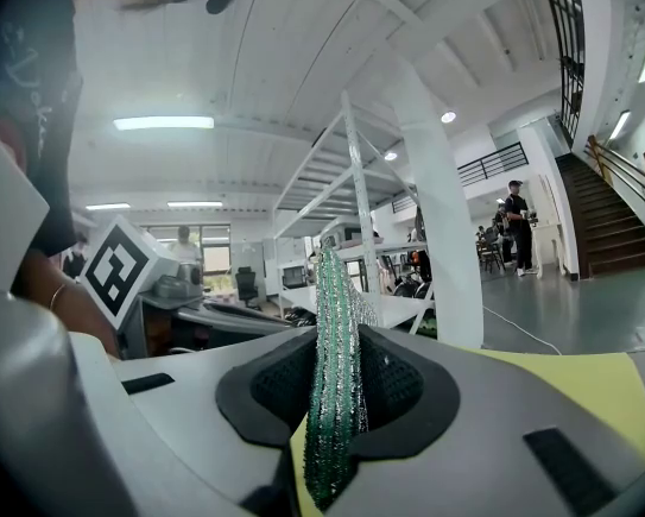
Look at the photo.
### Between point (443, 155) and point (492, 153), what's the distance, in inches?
234.3

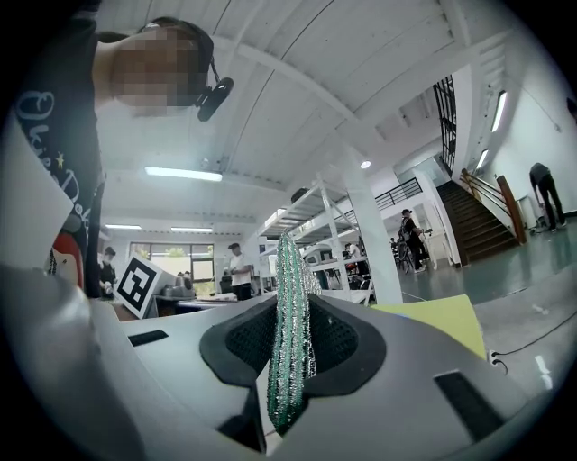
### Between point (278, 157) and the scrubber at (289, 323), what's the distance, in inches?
98.1

